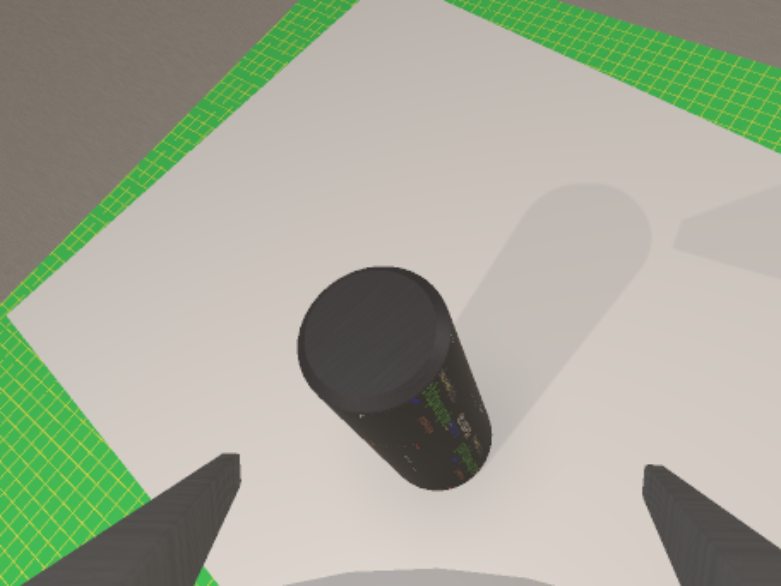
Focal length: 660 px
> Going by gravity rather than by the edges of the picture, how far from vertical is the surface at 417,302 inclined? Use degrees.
90°.
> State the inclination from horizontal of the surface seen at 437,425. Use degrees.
90°.
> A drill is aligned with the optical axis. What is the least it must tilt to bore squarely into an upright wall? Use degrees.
59°.
